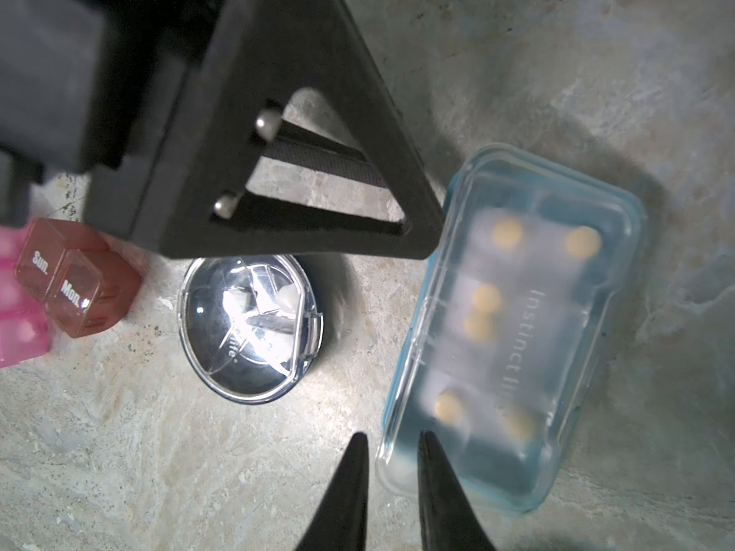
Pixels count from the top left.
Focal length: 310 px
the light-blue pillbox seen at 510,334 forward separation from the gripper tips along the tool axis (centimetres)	4
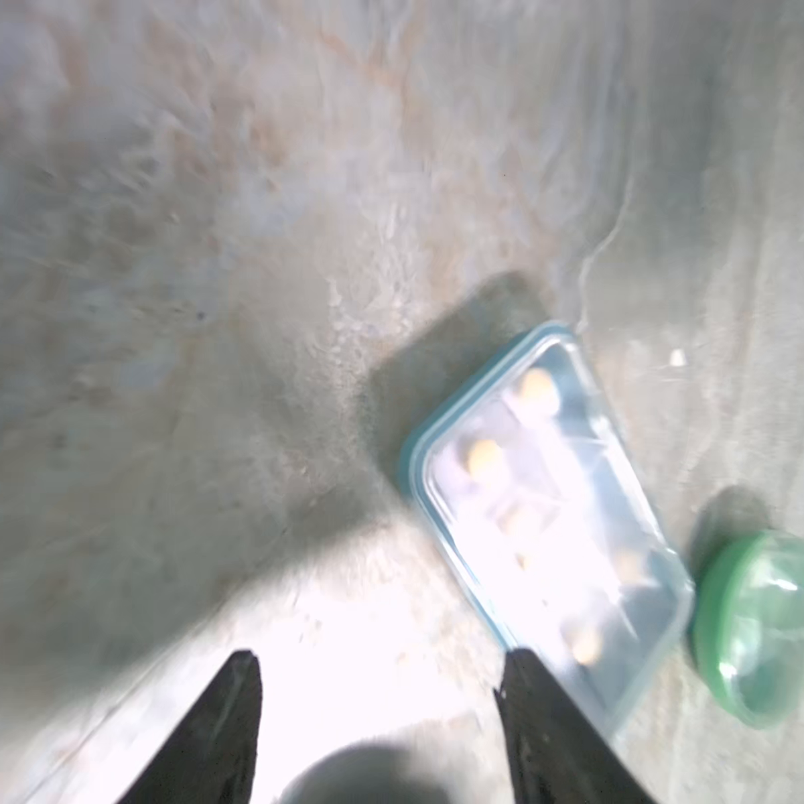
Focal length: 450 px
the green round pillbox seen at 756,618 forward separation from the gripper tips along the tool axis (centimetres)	7
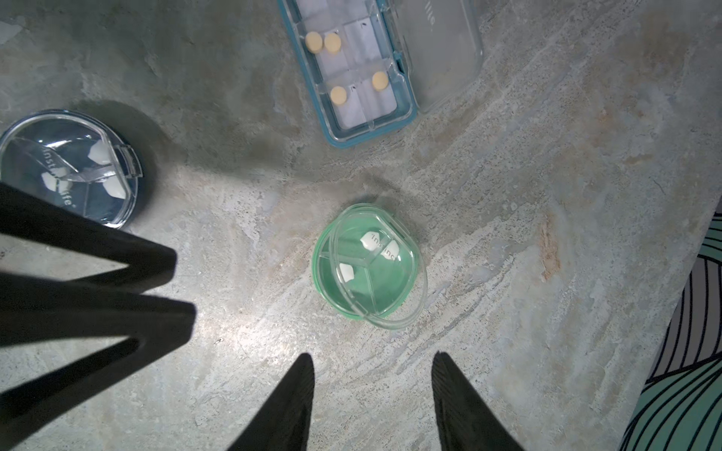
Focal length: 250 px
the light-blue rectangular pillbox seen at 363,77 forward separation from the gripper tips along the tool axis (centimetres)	14
